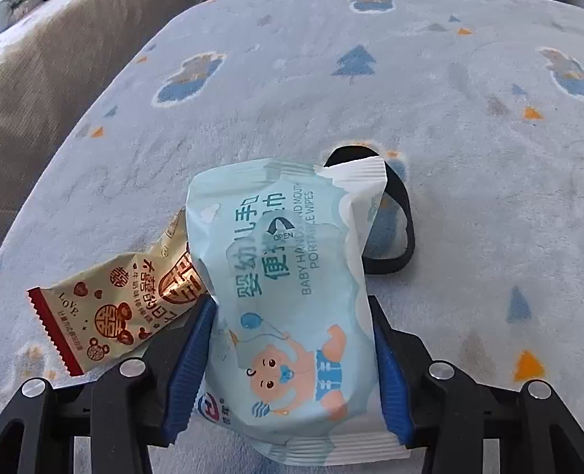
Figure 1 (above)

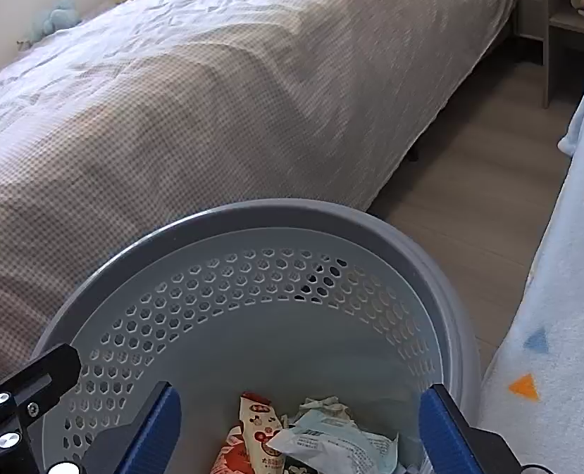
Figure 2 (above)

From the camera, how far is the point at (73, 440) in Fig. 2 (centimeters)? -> Somewhere near 23.4 cm.
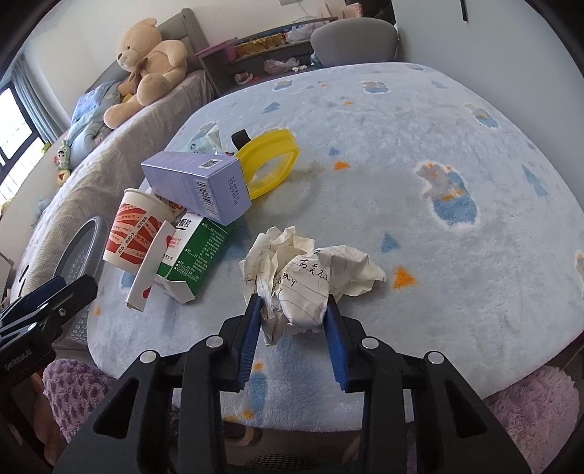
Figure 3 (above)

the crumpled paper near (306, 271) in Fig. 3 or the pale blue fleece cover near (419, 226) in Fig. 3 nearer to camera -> The crumpled paper is in front.
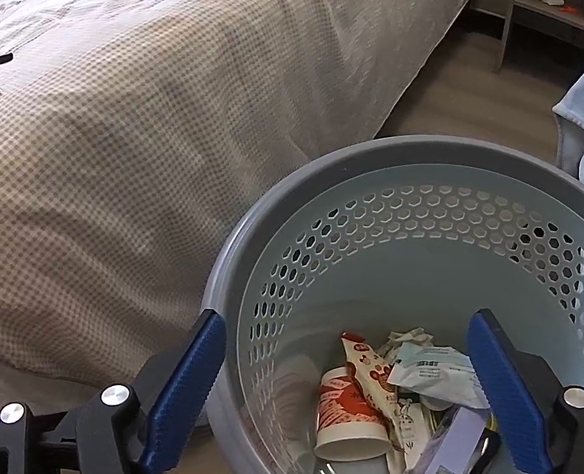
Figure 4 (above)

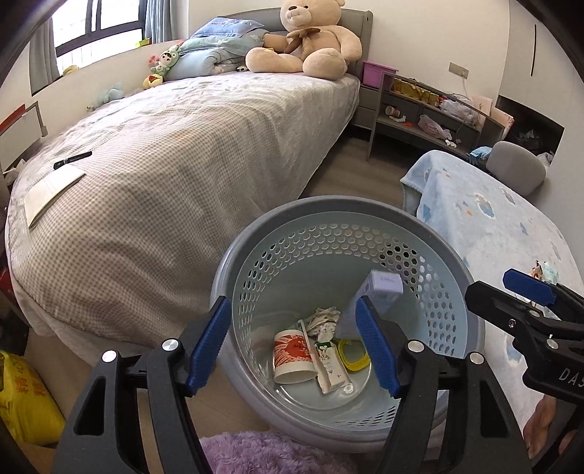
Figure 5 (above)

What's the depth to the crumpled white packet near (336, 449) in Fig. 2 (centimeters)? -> 32.4 cm from the camera.
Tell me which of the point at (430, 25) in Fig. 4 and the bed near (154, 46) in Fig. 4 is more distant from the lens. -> The point at (430, 25) in Fig. 4, it's more distant.
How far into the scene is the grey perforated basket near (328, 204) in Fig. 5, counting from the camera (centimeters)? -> Estimated at 26.4 cm.
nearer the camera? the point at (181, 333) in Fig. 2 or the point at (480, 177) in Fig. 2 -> Closer: the point at (181, 333) in Fig. 2
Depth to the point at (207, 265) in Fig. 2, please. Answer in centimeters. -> Roughly 32.1 cm from the viewpoint.
